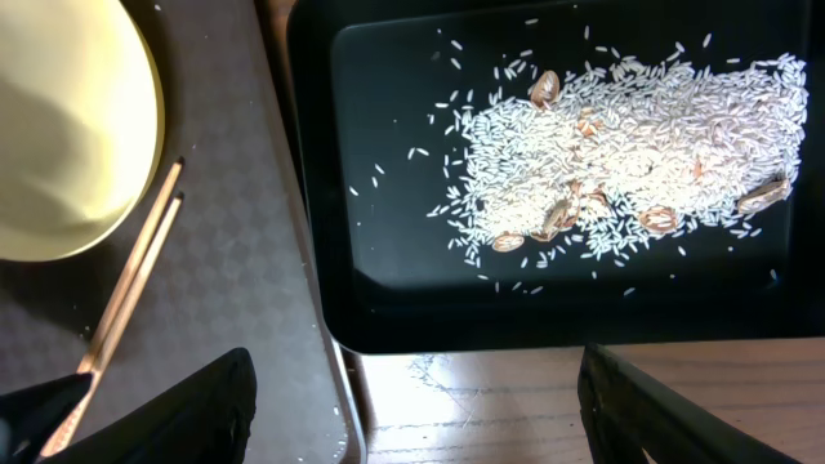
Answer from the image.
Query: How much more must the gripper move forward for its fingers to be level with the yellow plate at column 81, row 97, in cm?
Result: ~18.5 centimeters.
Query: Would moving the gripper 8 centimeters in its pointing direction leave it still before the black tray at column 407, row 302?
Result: Yes.
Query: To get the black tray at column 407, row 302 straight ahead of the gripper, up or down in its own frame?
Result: Down.
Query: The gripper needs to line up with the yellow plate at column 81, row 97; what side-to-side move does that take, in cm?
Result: Left: 19.7 centimeters.
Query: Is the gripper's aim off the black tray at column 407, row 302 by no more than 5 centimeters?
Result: No.
